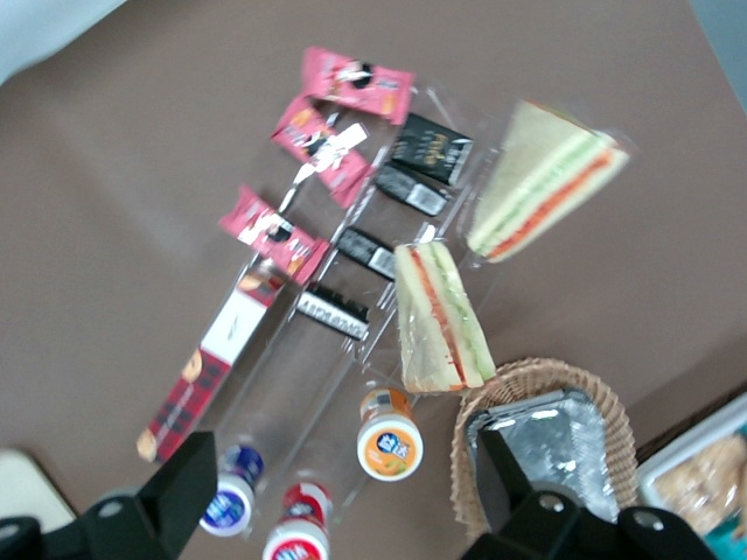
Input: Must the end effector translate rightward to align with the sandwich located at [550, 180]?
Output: yes
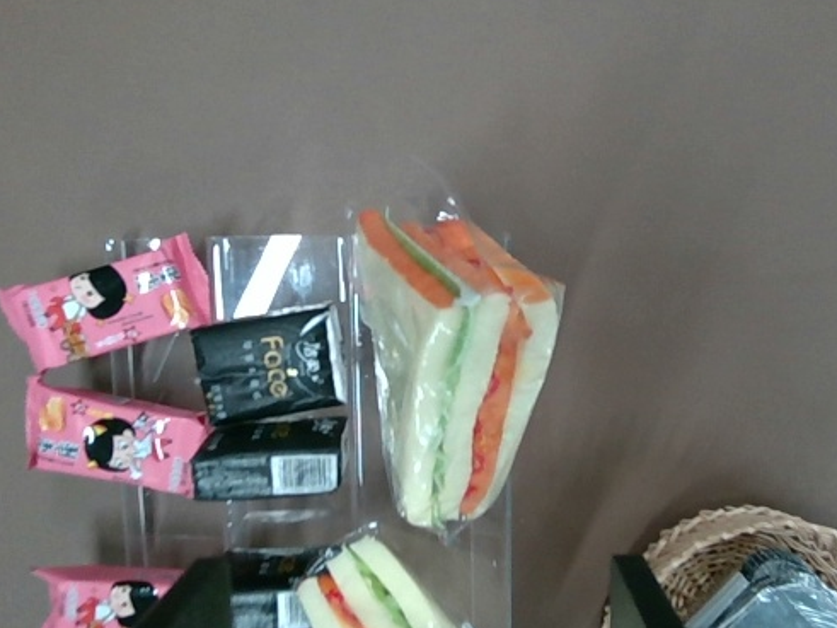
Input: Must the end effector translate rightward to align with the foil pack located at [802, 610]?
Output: yes
